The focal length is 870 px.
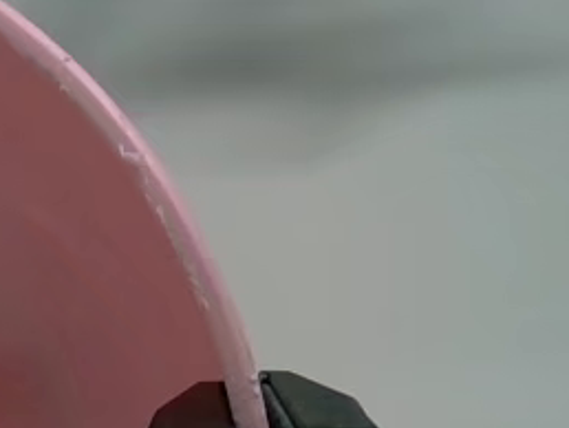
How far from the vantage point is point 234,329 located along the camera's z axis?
0.082 meters

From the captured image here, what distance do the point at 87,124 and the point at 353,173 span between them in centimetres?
13.5

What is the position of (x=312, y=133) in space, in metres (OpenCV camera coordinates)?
(0.006, -0.019, 0.219)

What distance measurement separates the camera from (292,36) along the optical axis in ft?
0.781

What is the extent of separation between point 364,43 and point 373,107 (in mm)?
21

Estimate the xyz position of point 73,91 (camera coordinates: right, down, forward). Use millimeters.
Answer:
(-19, -11, 78)

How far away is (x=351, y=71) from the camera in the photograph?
22.9 cm

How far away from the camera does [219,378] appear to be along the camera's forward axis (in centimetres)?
8.8

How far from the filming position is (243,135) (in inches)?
8.74

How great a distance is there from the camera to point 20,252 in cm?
11.3

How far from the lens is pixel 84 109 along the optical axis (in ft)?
0.257

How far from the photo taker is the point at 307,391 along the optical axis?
0.084m

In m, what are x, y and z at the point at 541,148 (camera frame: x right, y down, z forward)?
(0.057, -0.014, 0.208)

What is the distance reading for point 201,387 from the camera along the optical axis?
0.266 feet
